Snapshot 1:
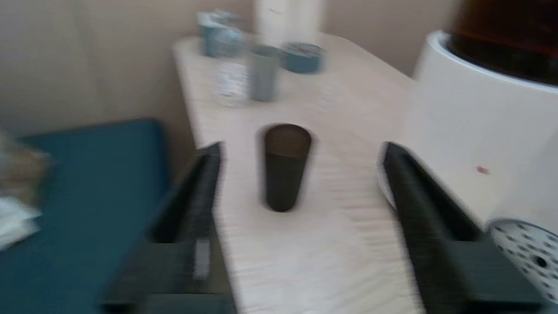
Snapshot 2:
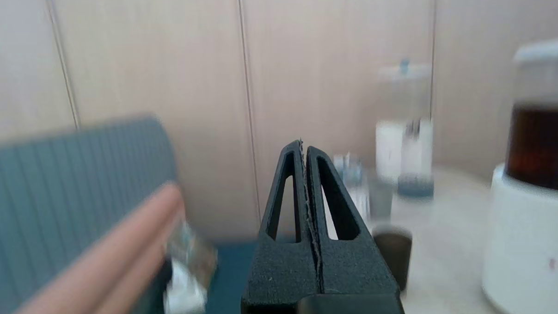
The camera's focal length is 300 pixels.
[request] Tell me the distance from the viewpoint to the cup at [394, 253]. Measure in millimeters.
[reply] 572
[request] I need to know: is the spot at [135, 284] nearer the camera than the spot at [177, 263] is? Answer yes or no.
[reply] Yes.
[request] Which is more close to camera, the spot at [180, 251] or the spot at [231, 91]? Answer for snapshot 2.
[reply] spot at [180, 251]
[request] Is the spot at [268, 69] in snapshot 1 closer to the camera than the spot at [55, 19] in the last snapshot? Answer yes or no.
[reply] Yes.
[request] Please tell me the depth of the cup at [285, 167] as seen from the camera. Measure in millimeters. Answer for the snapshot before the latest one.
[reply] 398
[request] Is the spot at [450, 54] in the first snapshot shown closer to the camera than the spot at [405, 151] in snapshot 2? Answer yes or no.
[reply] Yes.
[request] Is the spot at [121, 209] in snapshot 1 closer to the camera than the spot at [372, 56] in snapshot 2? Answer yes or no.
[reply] Yes.
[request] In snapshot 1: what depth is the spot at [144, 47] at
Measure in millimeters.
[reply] 1059
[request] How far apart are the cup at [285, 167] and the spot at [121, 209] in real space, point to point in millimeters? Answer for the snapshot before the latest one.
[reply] 592
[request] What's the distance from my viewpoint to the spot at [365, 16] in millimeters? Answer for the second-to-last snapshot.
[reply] 1250
